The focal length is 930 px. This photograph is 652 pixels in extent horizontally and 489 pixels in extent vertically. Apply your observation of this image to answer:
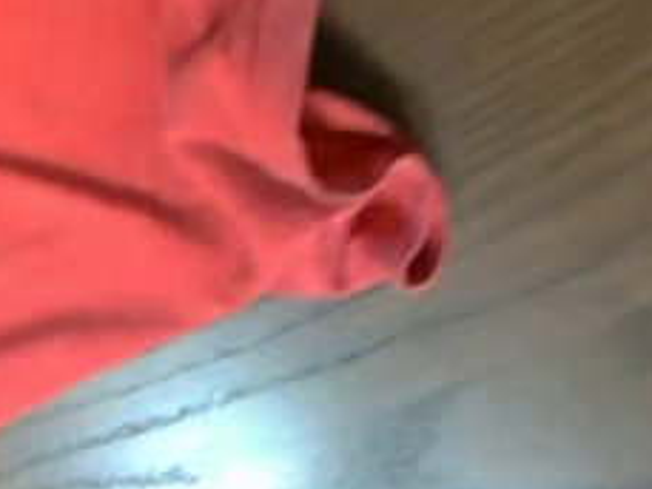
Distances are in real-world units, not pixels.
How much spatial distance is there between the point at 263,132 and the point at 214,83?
0.056 ft

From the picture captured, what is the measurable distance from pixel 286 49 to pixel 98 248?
71mm

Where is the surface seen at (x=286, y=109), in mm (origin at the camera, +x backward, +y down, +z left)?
(-230, -34, 10)

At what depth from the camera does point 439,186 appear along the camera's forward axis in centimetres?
23.7

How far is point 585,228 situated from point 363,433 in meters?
0.079

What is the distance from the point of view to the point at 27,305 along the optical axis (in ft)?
0.798

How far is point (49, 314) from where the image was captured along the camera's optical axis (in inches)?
9.61

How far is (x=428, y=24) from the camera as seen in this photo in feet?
0.747

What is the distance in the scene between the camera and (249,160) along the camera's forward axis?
0.233 meters

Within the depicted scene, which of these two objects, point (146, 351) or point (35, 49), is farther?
point (146, 351)

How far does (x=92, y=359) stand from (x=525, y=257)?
0.382ft

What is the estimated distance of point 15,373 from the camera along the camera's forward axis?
9.77 inches

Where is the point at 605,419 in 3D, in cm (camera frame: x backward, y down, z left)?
(-25.4, 4.5, -7.2)

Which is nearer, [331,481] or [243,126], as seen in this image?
[243,126]

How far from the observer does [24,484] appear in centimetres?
25.7

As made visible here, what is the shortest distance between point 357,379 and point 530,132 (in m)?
0.078

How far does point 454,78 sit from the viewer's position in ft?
0.758

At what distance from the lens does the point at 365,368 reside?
0.249 meters

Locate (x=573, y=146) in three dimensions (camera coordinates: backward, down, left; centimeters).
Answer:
(-23.6, -2.5, -6.2)

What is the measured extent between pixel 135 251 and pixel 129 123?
34mm
